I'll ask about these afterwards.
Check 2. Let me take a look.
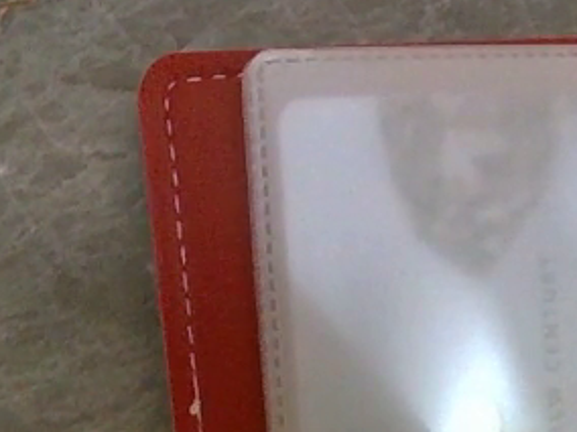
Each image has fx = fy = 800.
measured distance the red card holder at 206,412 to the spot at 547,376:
4.1 cm.
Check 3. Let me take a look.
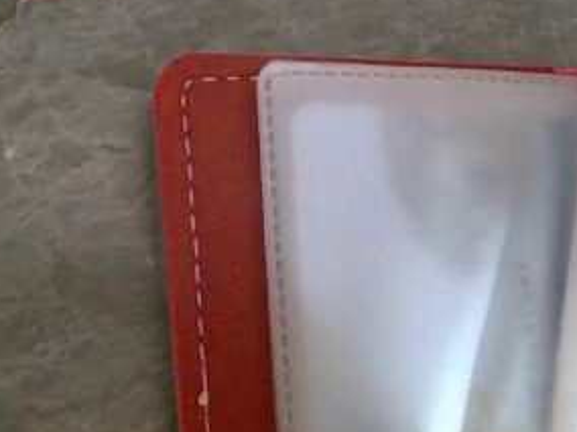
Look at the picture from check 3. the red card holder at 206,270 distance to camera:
9.6 cm.
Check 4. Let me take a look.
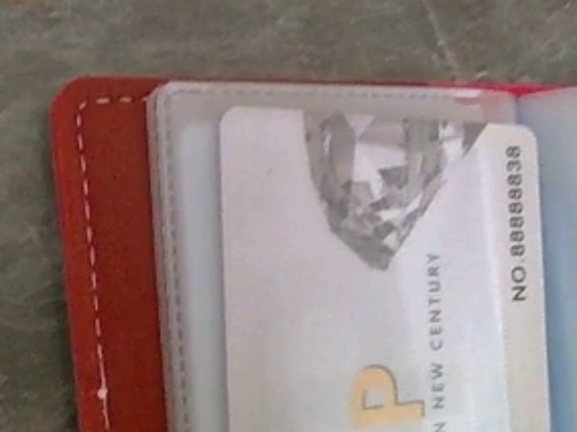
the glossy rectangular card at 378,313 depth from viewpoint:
11.3 cm.
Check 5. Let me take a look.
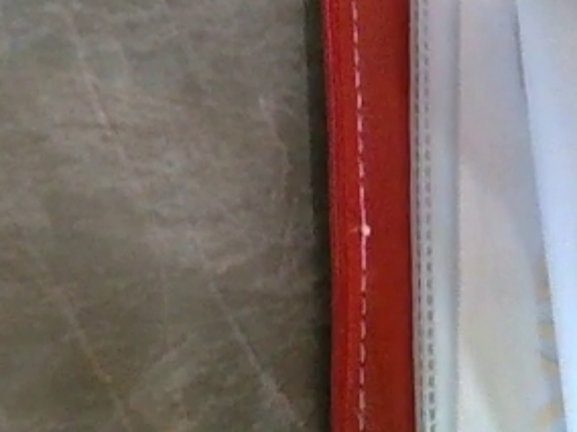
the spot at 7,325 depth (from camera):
8.4 cm.
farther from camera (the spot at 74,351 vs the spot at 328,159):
The spot at 328,159.
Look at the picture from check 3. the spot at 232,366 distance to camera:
9.5 cm.
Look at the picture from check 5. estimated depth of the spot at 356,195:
10.2 cm.
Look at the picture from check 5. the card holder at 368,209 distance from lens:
10.2 cm.
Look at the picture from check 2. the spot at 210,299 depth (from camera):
9.0 cm.
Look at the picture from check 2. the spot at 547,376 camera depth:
9.4 cm.
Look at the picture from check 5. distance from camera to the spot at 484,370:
10.8 cm.
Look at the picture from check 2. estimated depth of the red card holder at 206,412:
9.0 cm.
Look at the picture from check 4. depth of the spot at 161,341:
10.3 cm.
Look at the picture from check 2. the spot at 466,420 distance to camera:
9.2 cm.
